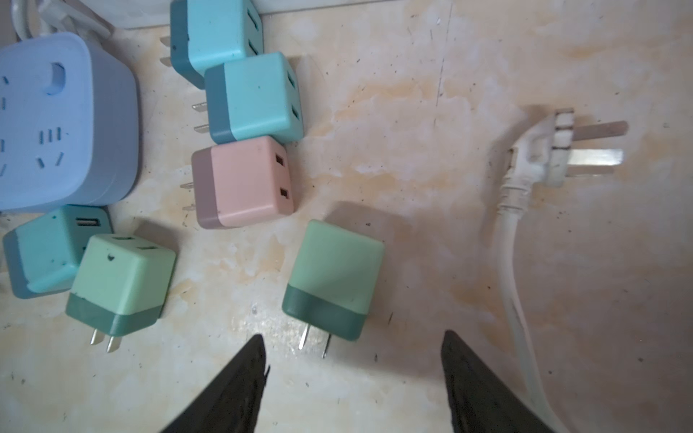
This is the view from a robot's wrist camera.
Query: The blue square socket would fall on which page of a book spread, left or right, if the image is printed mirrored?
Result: right
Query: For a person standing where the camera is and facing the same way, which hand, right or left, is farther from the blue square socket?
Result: right
